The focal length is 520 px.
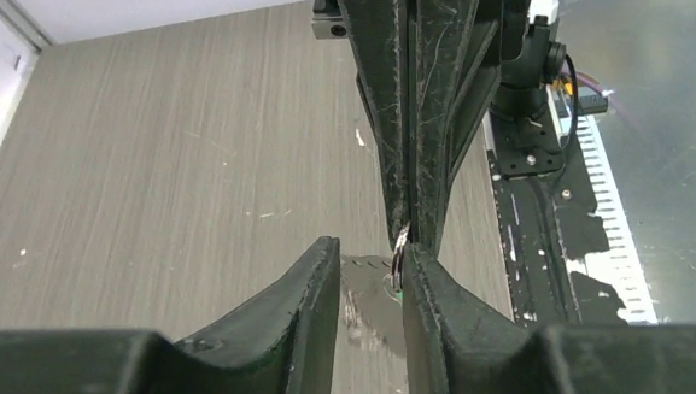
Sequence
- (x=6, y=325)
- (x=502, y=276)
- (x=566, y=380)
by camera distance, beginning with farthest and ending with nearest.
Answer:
(x=6, y=325)
(x=502, y=276)
(x=566, y=380)

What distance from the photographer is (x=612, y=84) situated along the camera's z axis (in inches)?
23.95

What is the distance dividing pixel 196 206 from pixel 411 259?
58.3 centimetres

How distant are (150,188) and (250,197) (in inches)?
5.80

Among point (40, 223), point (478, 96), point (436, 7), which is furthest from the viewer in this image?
point (40, 223)

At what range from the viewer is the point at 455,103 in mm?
144

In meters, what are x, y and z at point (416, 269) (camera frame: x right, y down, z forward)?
(0.015, 0.016, 0.115)

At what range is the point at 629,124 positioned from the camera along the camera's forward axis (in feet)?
1.90

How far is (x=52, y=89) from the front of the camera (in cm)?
85.5

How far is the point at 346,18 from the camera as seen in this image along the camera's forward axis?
138 mm

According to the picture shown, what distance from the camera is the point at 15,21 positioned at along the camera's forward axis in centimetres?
87.9

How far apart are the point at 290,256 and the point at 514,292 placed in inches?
9.76

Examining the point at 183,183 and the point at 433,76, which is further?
the point at 183,183

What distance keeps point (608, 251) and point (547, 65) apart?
19.7cm

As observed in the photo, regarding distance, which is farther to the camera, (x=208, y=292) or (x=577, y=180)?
(x=208, y=292)

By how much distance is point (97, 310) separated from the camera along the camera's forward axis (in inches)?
24.56

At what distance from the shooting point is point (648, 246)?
50.4cm

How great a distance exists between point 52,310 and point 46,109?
1.168ft

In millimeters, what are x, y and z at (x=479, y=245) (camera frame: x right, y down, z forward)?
(141, 51, 550)

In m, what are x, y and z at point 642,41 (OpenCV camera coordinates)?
(0.371, -0.196, 0.630)

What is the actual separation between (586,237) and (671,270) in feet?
0.27

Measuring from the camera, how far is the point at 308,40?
0.77 meters

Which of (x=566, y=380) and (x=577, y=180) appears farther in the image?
(x=577, y=180)
